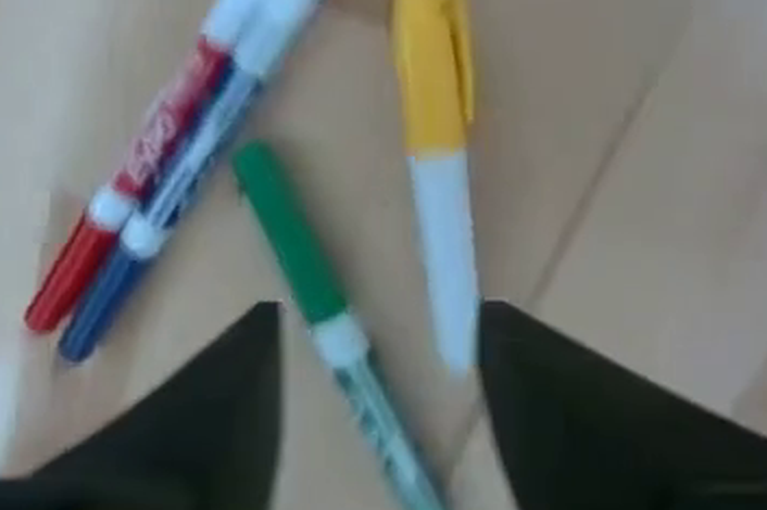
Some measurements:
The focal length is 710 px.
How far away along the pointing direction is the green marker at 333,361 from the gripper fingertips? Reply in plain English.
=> About 5 centimeters.
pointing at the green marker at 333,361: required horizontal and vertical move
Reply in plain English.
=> Needs 1 centimeter to the left and 4 centimeters down to point at the green marker at 333,361.
